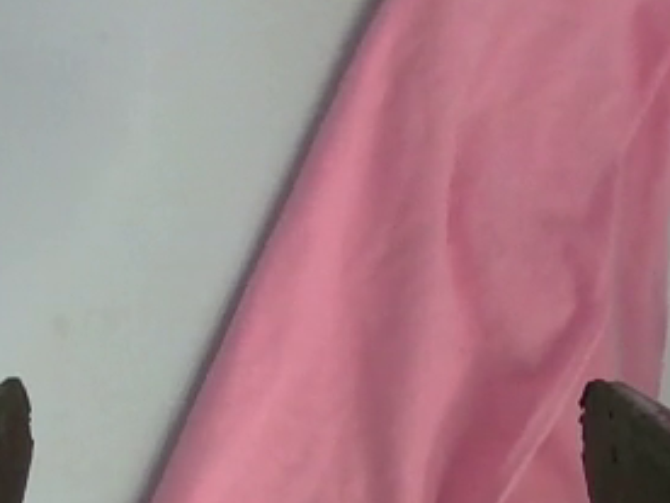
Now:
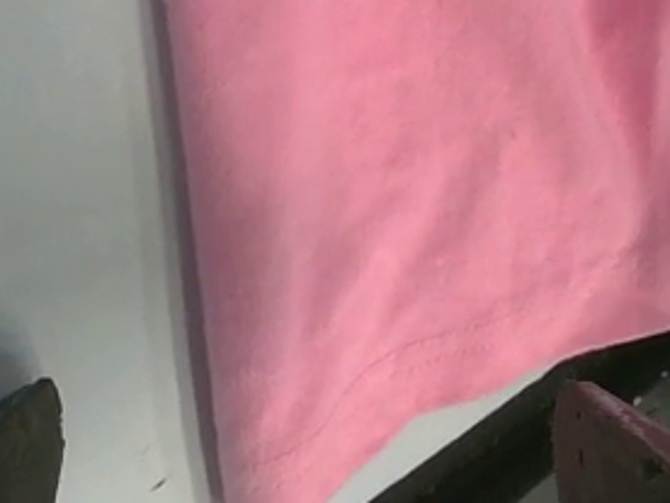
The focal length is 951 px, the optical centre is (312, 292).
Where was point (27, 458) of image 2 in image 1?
on the gripper
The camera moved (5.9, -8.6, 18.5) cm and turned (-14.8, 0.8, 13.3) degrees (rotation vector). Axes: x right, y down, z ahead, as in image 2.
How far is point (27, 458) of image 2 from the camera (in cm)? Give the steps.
In image 1: it moves with the camera, so can't triangulate
Estimated depth ≈ 13.3 cm
